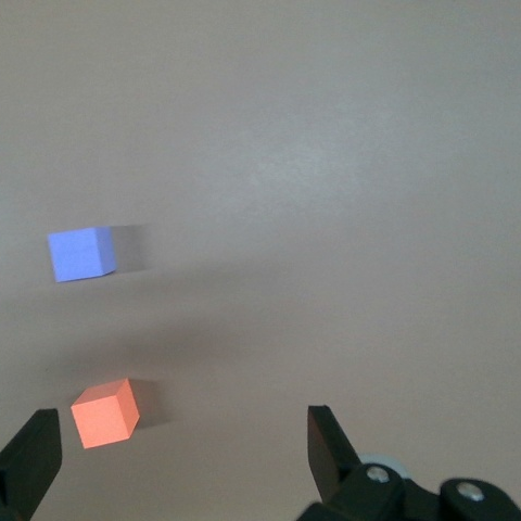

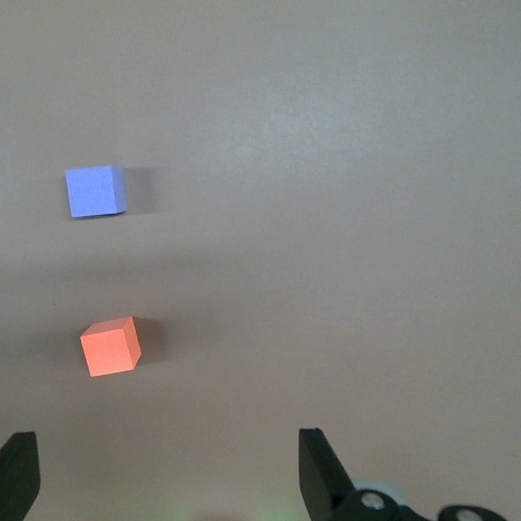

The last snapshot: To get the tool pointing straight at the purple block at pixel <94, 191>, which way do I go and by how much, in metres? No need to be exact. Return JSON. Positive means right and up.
{"right_m": -0.12, "up_m": 0.12}

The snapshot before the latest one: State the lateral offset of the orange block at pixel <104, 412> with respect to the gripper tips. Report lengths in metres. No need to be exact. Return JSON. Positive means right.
{"right_m": -0.12}

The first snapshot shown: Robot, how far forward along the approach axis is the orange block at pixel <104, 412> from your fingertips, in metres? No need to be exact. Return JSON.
{"estimate_m": 0.35}

